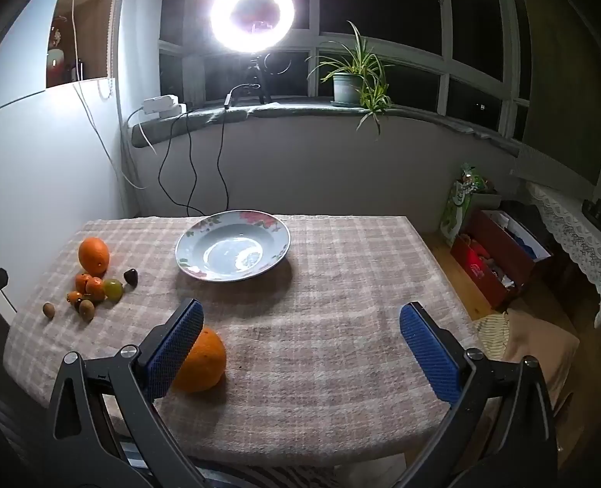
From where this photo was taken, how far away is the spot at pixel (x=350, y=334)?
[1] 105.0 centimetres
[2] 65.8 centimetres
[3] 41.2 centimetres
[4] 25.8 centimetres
4
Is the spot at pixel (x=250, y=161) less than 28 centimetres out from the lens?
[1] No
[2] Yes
1
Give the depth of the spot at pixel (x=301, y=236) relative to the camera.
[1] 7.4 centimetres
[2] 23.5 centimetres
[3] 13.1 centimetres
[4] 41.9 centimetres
4
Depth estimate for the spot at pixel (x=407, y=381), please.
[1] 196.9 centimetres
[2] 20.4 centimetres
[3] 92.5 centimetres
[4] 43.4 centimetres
2
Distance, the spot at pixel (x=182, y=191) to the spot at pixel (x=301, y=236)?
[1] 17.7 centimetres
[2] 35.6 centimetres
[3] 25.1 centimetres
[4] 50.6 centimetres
4
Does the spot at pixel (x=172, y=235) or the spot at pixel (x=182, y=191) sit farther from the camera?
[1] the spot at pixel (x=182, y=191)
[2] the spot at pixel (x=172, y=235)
1
